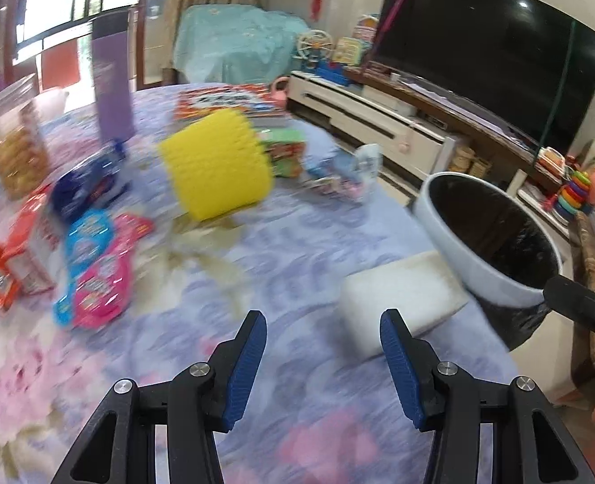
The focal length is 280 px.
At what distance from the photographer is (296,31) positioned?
1432 millimetres

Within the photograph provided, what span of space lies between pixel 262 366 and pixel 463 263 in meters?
0.177

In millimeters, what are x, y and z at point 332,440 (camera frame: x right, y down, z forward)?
(16, 108, 121)

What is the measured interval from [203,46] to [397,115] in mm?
1364

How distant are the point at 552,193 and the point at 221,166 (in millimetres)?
1210

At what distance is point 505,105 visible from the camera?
0.858 m

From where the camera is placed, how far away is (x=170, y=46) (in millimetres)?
1681

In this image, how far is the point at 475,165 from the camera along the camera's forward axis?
39.90 inches

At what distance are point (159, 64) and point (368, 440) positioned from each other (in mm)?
2714

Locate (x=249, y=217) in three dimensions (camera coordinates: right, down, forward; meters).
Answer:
(-0.040, -0.020, 0.227)

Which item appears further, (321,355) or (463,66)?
(463,66)

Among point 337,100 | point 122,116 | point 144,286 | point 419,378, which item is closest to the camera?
point 419,378

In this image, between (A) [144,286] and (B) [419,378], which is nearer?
(B) [419,378]

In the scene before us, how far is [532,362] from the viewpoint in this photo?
1.417 feet

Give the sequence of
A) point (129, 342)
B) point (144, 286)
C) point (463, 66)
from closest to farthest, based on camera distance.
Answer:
point (129, 342), point (144, 286), point (463, 66)

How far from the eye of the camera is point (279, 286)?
185 millimetres

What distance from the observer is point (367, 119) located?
1.276m

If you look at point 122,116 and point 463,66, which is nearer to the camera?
point 122,116

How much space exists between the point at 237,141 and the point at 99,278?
0.139 metres

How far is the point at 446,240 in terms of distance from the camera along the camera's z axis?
214mm

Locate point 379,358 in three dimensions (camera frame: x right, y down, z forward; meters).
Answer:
(0.049, 0.072, 0.154)

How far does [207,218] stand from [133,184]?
11.2 cm

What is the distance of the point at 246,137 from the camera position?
19.6cm
